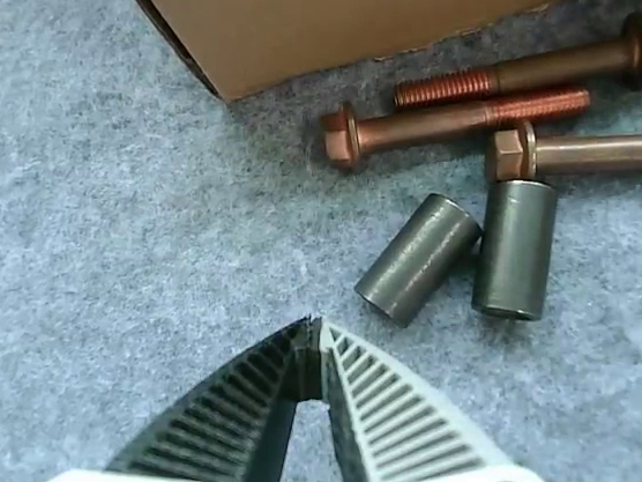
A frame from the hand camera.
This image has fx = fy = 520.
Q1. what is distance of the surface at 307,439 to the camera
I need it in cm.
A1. About 14.0 centimetres.

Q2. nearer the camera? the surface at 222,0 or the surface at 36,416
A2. The surface at 222,0.

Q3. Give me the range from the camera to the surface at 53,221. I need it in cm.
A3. About 16.8 centimetres.

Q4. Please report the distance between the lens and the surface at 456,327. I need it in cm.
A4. About 14.0 centimetres.

